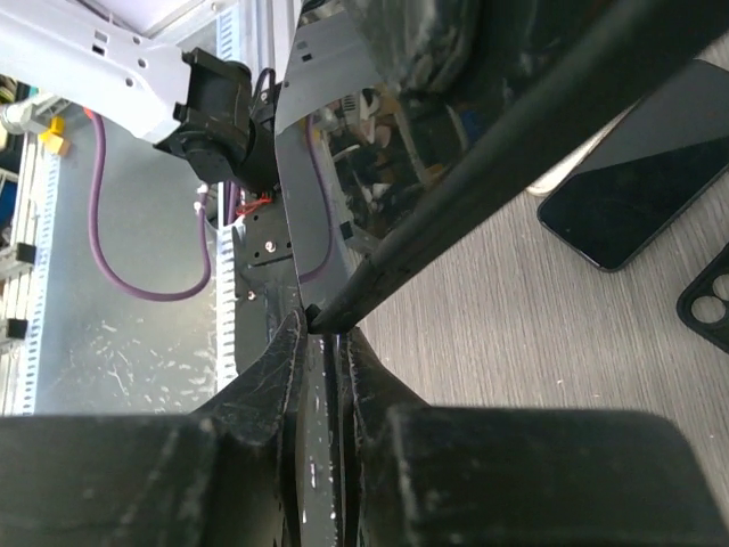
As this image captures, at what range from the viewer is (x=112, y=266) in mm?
619

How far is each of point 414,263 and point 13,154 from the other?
2.786 meters

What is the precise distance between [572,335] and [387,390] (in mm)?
291

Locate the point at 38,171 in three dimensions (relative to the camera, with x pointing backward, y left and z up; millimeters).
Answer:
(-774, 537, 168)

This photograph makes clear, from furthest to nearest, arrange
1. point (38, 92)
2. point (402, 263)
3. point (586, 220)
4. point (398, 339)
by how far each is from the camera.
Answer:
point (38, 92)
point (398, 339)
point (586, 220)
point (402, 263)

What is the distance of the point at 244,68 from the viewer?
412 mm

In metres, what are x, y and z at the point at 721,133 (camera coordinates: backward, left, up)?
(-0.325, -0.227, 0.089)

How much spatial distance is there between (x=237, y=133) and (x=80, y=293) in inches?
15.56

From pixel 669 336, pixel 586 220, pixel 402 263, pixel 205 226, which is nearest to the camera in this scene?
pixel 402 263

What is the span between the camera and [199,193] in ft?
1.817

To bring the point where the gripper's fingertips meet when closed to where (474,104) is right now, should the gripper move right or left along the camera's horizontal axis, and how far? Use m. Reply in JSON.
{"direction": "right", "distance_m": 0.024}

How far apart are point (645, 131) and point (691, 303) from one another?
0.396 feet

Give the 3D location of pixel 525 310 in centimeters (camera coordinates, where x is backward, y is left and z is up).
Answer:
(-36.5, -11.6, -2.7)

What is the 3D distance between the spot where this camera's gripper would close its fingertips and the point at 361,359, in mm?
44

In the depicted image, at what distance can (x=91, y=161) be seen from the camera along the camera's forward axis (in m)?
0.698

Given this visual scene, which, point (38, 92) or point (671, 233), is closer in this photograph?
point (671, 233)

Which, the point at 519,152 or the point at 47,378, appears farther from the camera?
the point at 47,378

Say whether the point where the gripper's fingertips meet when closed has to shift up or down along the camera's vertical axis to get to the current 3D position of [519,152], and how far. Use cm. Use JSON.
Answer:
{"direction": "up", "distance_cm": 3.0}

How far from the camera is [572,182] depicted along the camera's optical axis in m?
0.362

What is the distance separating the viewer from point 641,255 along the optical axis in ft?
1.107

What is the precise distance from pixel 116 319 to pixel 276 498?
24.05 inches

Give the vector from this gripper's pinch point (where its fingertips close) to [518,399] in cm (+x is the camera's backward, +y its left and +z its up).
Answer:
(-20.4, -12.0, -7.2)

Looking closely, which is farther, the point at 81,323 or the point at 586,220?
the point at 81,323

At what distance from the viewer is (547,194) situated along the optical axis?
372 millimetres

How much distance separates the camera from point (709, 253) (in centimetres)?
31.9

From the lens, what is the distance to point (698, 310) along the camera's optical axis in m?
0.315

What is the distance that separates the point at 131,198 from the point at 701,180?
606 mm
